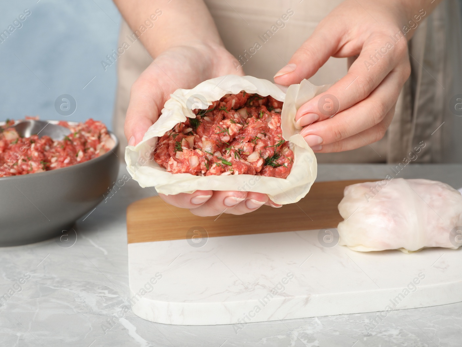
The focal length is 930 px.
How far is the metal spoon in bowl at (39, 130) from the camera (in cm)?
83.3
